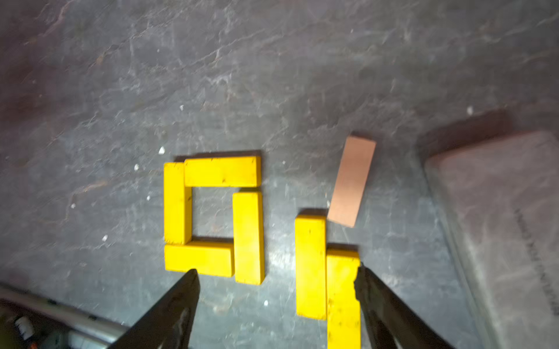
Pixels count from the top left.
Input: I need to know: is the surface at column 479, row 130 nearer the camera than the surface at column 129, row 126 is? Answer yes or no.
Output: yes
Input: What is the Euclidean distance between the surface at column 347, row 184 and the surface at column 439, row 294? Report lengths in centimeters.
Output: 12
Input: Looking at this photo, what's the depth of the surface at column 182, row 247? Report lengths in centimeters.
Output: 23
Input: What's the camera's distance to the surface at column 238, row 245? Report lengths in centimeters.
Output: 21
